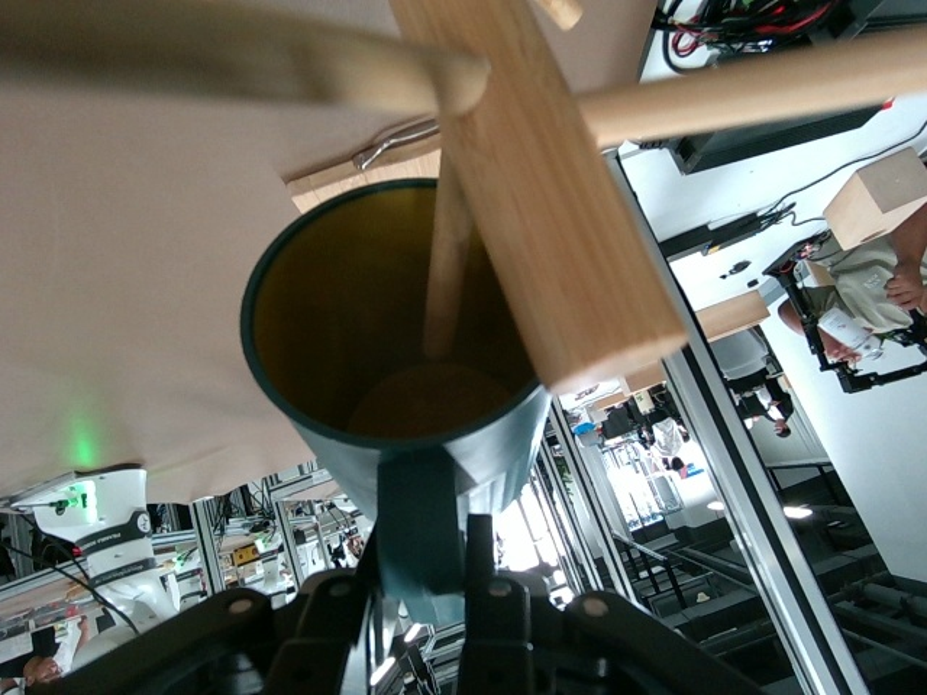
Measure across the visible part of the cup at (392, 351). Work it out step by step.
Actual size ≈ 9.9 cm
Edge pixels: (308, 213), (490, 513)
Apparent size = sqrt((490 - 308)^2 + (513 - 213)^2) = 351 px
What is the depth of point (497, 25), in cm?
9.5
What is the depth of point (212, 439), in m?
1.15
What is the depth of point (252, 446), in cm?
132.3
